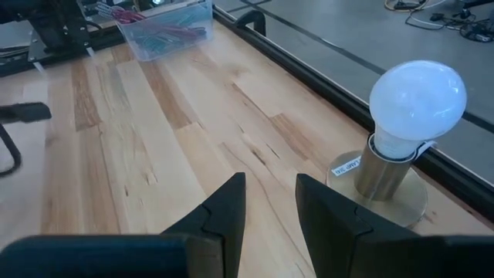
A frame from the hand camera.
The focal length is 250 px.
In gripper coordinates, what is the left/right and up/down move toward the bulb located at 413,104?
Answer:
9.8 centimetres right, 2.1 centimetres up.
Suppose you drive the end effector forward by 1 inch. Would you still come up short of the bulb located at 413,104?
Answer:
Yes.
